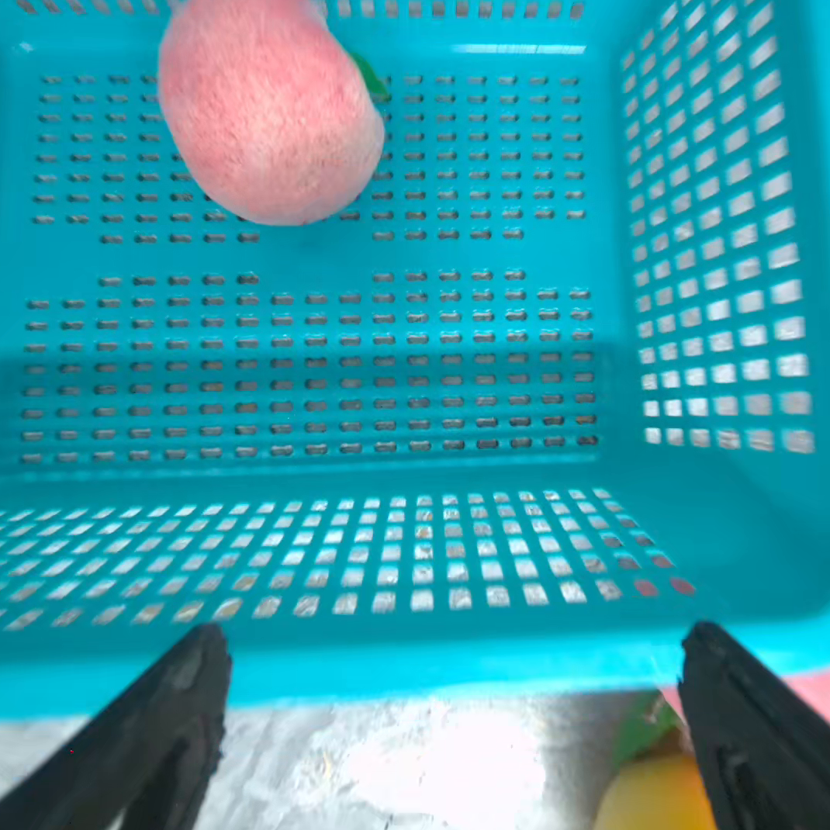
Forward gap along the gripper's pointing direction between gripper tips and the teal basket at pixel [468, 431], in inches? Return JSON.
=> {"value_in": 5.1}
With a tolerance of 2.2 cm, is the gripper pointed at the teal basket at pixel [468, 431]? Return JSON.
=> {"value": false}
